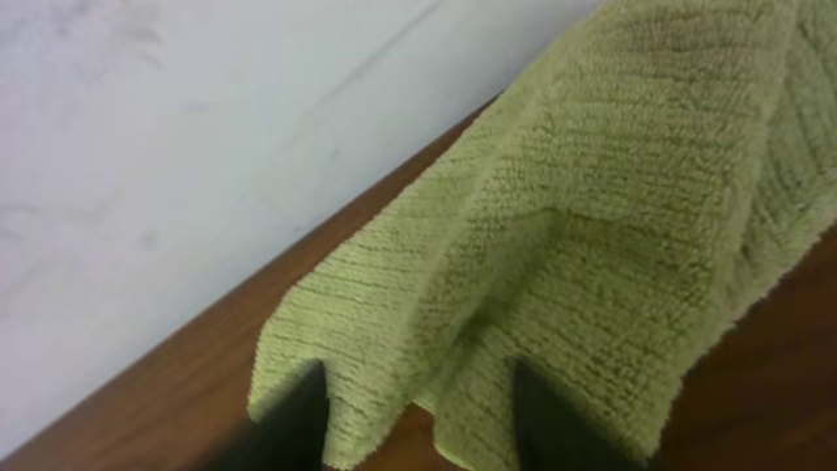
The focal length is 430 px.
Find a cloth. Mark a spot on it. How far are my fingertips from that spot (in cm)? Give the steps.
Where the fingertips would meet: at (413, 389), depth ≈ 9.5 cm
Cloth: at (625, 202), depth ≈ 10.1 cm
Ahead = object depth - fingertip depth = 10.1 - 9.5 = 0.6 cm
Right of the fingertips ≈ 5.1 cm
Down from the fingertips ≈ -4.2 cm
Total distance = √(ahead² + right² + down²) = √(0.6² + 5.1² + (-4.2)²) = 6.6 cm
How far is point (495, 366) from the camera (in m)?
0.12
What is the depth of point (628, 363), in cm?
10.1
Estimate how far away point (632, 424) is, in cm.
10.0
